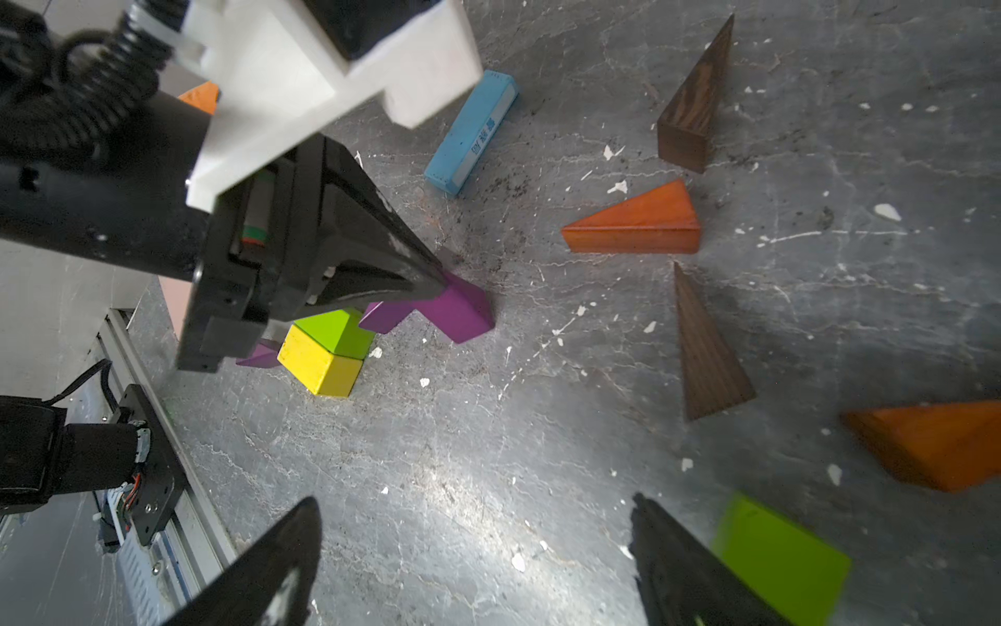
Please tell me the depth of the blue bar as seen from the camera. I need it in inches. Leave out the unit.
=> 10.0
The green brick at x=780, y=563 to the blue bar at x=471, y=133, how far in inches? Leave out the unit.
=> 10.4
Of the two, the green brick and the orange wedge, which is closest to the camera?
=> green brick
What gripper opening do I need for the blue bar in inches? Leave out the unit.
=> 1.3
